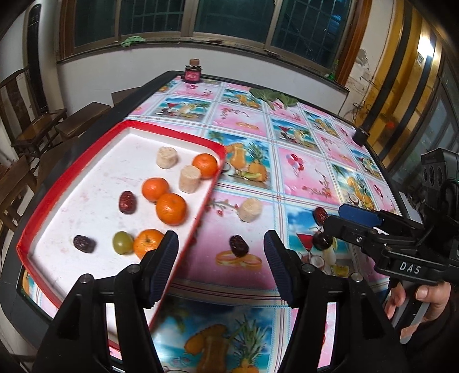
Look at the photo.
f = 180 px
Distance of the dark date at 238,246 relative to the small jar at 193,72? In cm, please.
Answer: 56.9
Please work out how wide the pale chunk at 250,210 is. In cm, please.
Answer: 3.3
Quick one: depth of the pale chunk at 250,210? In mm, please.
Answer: 211
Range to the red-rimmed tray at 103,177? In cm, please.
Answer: 22.5
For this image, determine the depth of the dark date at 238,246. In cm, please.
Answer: 18.7
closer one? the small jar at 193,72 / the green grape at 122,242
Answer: green grape
